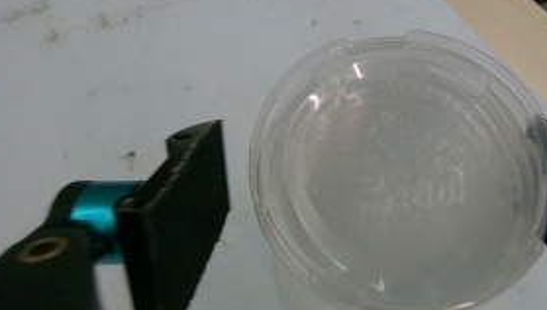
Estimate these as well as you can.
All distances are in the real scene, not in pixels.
1. If I drew a straight line from the point at (38, 12) to the point at (238, 73), how long would it be?
17.7 cm
2. The point at (522, 18) vs the point at (167, 195), which is nearer the lens?
the point at (167, 195)
3. Going by depth from the camera, is the point at (122, 148) the nearer one relative to the point at (38, 12)?
yes
4. what's the real distance the point at (161, 87) to the point at (38, 222)
11.2 cm
5. Between the point at (122, 148) and the point at (522, 18), how far is it?
30.8 cm
